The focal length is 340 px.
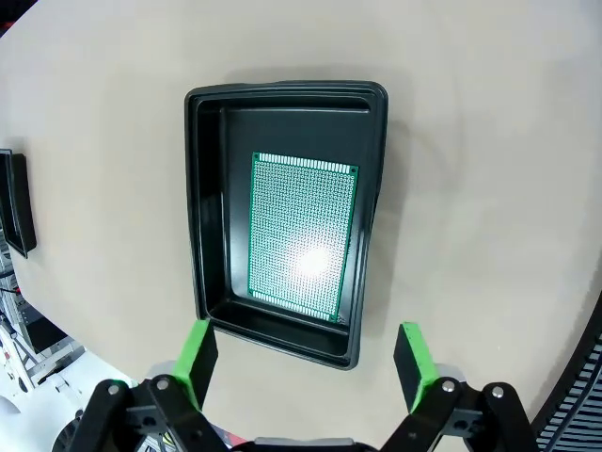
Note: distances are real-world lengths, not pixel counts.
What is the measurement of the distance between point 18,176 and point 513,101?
24.64 inches

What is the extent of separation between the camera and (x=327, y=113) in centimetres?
21.2

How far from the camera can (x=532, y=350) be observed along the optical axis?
196 millimetres

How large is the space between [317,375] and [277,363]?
0.132ft

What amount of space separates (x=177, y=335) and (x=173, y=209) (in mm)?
147

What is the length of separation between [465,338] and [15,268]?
850 mm

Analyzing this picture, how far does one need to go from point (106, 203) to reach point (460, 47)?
0.367m

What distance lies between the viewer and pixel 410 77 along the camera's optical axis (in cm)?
18.5

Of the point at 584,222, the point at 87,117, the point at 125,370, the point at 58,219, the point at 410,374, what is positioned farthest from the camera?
the point at 125,370

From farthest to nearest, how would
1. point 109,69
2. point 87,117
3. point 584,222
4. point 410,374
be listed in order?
point 87,117 > point 109,69 > point 584,222 > point 410,374

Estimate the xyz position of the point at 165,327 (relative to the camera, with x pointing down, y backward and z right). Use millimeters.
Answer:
(104, -352, -153)

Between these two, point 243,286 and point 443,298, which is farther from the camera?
point 243,286

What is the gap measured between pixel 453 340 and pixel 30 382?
213.2cm

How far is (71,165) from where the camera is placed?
35.0 cm

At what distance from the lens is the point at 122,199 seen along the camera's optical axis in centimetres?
32.0

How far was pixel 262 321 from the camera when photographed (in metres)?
0.268

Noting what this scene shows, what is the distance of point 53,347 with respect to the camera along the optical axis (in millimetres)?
2040

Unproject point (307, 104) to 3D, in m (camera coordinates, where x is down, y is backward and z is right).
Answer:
(-0.087, -0.212, 0.005)

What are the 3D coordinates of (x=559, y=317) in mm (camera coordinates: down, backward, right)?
(58, -182, 183)

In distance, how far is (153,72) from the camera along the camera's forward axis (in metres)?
0.261

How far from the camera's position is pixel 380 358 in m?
0.250

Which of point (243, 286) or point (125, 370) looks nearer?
point (243, 286)

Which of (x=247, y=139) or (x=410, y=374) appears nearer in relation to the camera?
(x=410, y=374)
